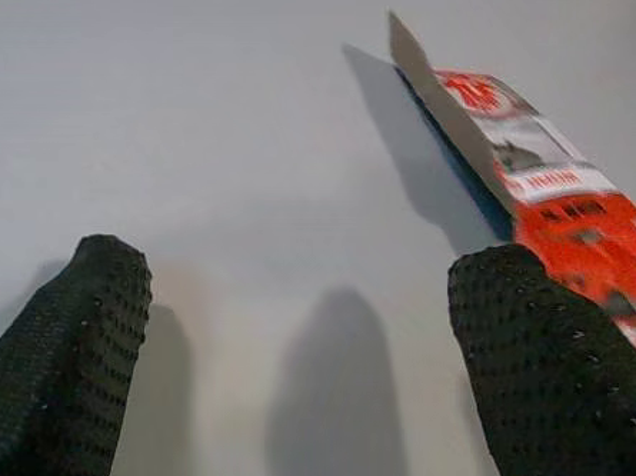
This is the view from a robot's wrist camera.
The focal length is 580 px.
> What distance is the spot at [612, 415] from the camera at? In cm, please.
Estimated at 6 cm.
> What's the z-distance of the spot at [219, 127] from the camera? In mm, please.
139 mm from the camera.
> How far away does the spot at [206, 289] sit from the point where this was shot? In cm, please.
11 cm, roughly.
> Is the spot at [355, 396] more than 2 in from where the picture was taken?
Yes.
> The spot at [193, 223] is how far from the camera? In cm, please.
Looks like 12 cm.
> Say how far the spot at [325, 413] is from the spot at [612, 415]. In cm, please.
That's roughly 5 cm.
